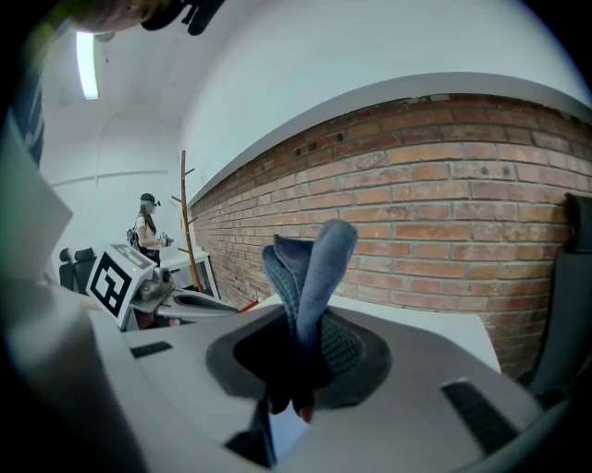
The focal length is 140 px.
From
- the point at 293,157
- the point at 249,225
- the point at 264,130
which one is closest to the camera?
the point at 264,130

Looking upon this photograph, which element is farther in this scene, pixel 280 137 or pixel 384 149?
pixel 280 137

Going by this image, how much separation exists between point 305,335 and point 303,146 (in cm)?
63.8

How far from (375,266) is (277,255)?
0.449 meters

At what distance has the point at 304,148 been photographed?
0.534 metres

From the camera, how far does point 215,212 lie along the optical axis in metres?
1.251

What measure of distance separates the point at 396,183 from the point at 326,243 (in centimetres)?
41.6

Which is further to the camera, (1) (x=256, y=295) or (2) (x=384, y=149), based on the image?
(1) (x=256, y=295)

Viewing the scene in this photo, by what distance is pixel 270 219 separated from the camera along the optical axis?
73.9cm

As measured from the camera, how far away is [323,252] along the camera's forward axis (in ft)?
0.338

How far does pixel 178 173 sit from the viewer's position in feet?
6.064

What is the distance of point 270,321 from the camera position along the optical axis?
75 millimetres

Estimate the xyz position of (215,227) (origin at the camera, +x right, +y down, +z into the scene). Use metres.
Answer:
(-0.852, -0.088, 1.290)

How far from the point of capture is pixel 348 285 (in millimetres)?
523

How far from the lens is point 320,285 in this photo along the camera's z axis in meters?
0.094

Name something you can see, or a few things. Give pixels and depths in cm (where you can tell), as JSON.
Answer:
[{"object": "cloth", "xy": [314, 269], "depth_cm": 9.9}, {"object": "person", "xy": [149, 231]}]

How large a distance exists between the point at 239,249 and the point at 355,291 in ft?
2.873

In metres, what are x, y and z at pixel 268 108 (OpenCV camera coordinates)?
(-0.124, -0.509, 0.433)
